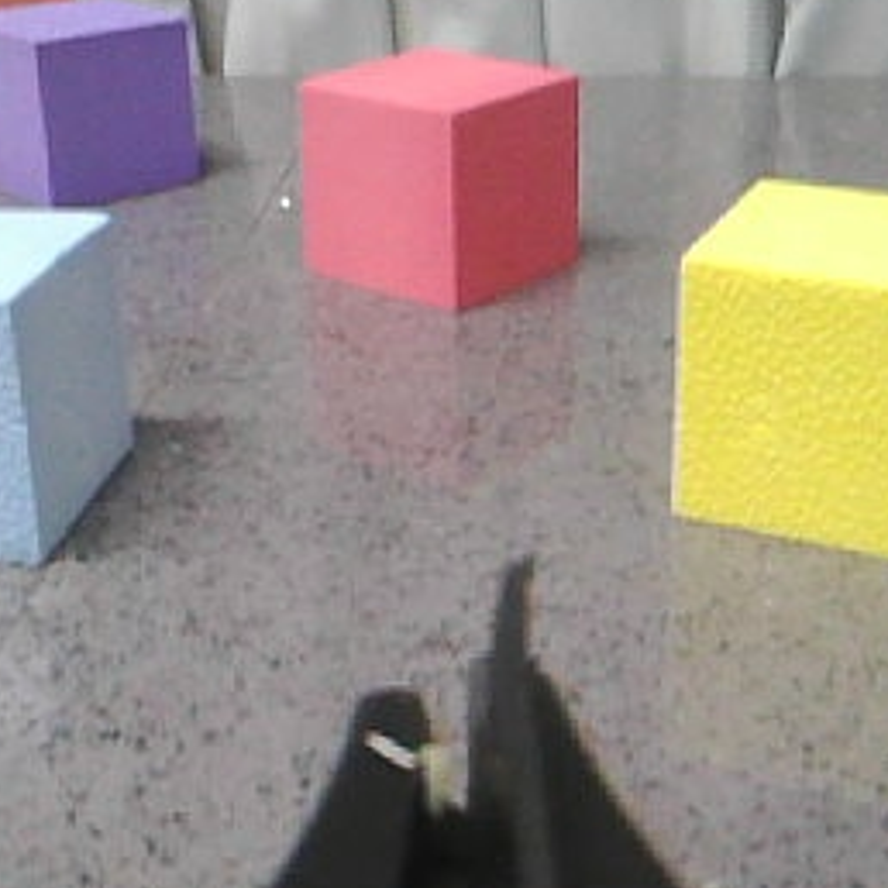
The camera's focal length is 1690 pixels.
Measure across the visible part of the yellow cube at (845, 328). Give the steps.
True size ~ 8.0 cm
Endpoints: (819, 541), (863, 189)
Apparent size = sqrt((863 - 819)**2 + (541 - 189)**2) = 355 px
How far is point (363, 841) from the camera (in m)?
0.091
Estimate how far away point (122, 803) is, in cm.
28.0
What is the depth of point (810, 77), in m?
0.749
